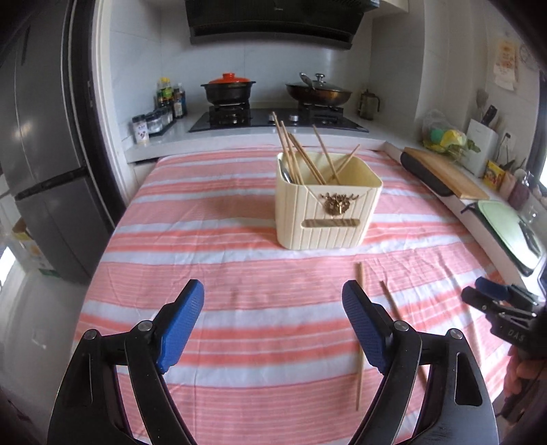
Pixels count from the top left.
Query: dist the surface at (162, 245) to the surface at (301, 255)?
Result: Roughly 9.7 inches.
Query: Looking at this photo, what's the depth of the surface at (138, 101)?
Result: Roughly 26.4 inches.
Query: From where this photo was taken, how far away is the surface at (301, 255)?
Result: Roughly 13.5 inches.
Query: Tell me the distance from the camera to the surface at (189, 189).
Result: Roughly 19.3 inches.
